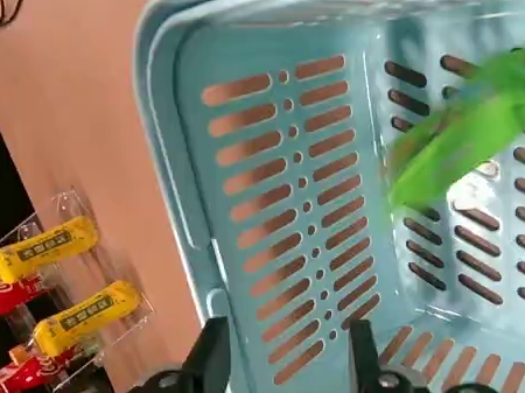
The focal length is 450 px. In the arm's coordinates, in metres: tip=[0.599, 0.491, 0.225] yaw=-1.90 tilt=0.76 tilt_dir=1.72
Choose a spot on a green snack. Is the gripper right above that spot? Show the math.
Green snack: pixel (495, 107)
Where the gripper would land: (509, 153)
Gap right in the image ≈ -0.005 m
Gap up in the image ≈ 0.039 m
Image right, in the arm's axes = (cos(yaw), sin(yaw)) = (cos(-1.90), sin(-1.90)) = (-0.323, -0.946)
Image up, in the arm's axes = (-sin(yaw), cos(yaw)) = (0.946, -0.323)
Move = gap right * image right + gap up * image up = -0.005 * (-0.323, -0.946) + 0.039 * (0.946, -0.323) = (0.039, -0.008) m
New position = tip + move = (0.599, 0.491) + (0.039, -0.008) = (0.638, 0.483) m
Length of the move = sqrt(0.039^2 + (-0.008)^2) = 0.040 m
Lined up (within 0.02 m)? 0.040 >= 0.02, so no
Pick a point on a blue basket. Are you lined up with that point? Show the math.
Blue basket: pixel (287, 61)
Where the gripper would land: (509, 153)
Gap right in the image ≈ -0.126 m
Gap up in the image ≈ 0.060 m
Image right, in the arm's axes = (cos(yaw), sin(yaw)) = (cos(-1.90), sin(-1.90)) = (-0.323, -0.946)
Image up, in the arm's axes = (-sin(yaw), cos(yaw)) = (0.946, -0.323)
Move = gap right * image right + gap up * image up = -0.126 * (-0.323, -0.946) + 0.060 * (0.946, -0.323) = (0.097, 0.100) m
New position = tip + move = (0.599, 0.491) + (0.097, 0.100) = (0.696, 0.591) m
Length of the move = sqrt(0.097^2 + 0.100^2) = 0.139 m
Lined up (within 0.02 m)? 0.139 >= 0.02, so no
